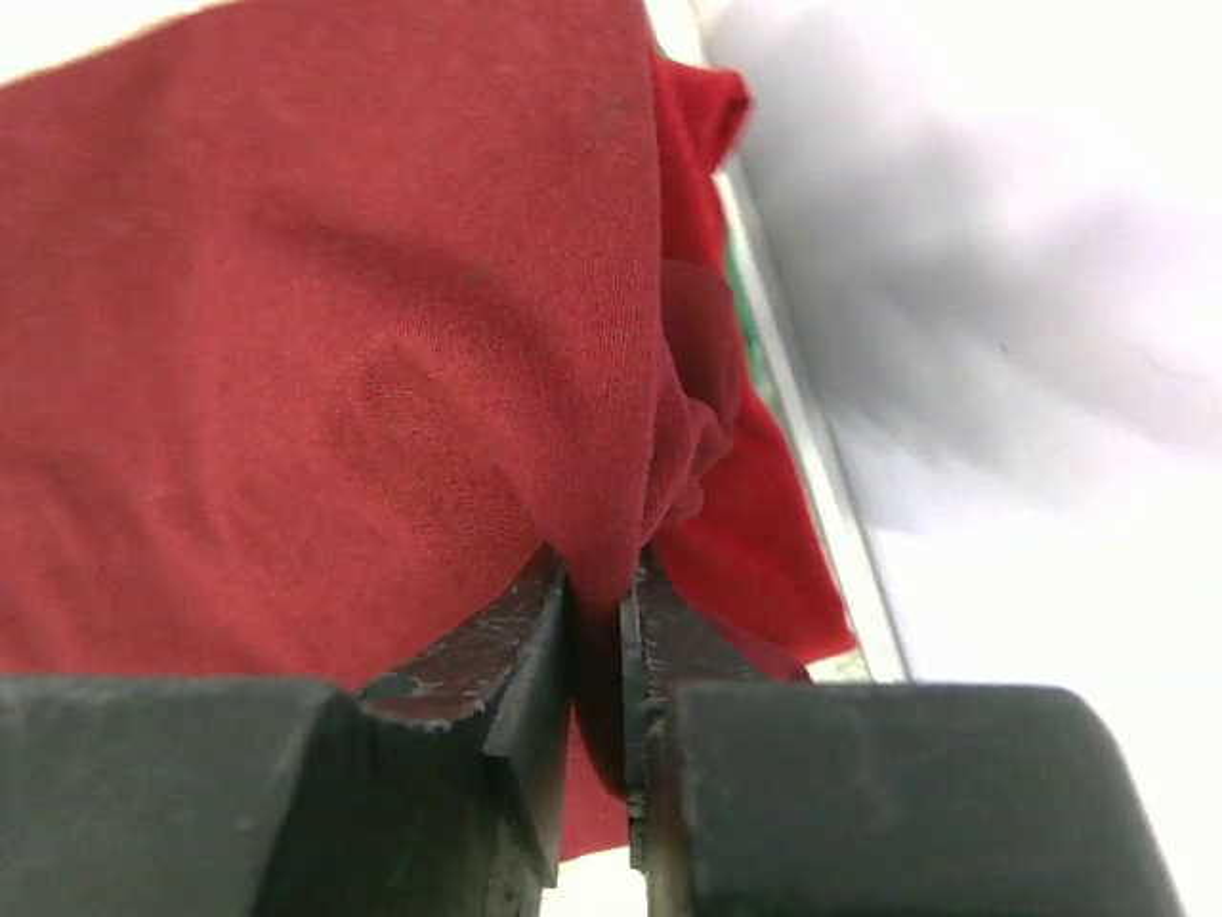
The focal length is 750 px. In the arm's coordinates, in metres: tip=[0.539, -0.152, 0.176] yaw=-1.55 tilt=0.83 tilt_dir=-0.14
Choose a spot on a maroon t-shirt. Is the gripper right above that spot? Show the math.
Maroon t-shirt: at (344, 325)
Where the gripper would land: (599, 547)
Gap right in the picture ≈ -0.048 m
Gap up in the picture ≈ 0.044 m
Picture right, in the arm's axes = (cos(yaw), sin(yaw)) = (cos(-1.55), sin(-1.55)) = (0.021, -1.000)
Picture up, in the arm's axes = (-sin(yaw), cos(yaw)) = (1.000, 0.021)
Move = gap right · picture right + gap up · picture up = -0.048 · (0.021, -1.000) + 0.044 · (1.000, 0.021) = (0.043, 0.049) m
New position = tip + move = (0.539, -0.152) + (0.043, 0.049) = (0.582, -0.103) m
Distance to move = √(0.043² + 0.049²) = 0.065 m
Lined up (within 0.02 m)? 0.065 ≥ 0.02, so no
